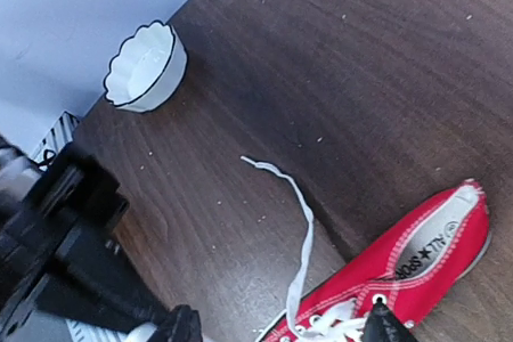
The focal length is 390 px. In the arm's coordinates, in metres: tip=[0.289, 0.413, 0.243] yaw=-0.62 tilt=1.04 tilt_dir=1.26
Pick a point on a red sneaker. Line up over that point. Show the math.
Red sneaker: pixel (416, 261)
Going straight down, the gripper lands at: (413, 318)
Error right in the picture: about 0.013 m
Error up in the picture: about 0.040 m
Picture right, in the arm's axes = (cos(yaw), sin(yaw)) = (cos(-0.62), sin(-0.62)) = (0.814, -0.581)
Picture up, in the arm's axes = (-sin(yaw), cos(yaw)) = (0.581, 0.814)
Move = error right * picture right + error up * picture up = 0.013 * (0.814, -0.581) + 0.040 * (0.581, 0.814) = (0.034, 0.025) m
Goal = tip + move = (0.289, 0.413) + (0.034, 0.025) = (0.323, 0.438) m
Distance to move = sqrt(0.034^2 + 0.025^2) = 0.042 m
Lined up before the move (within 0.02 m)? 0.042 >= 0.02, so no
